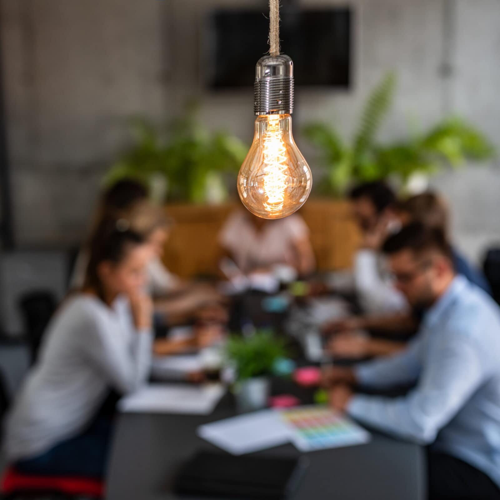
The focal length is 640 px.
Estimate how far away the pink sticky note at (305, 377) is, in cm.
269.5
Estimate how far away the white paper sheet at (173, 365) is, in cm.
280.5
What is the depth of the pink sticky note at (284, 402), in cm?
243.9
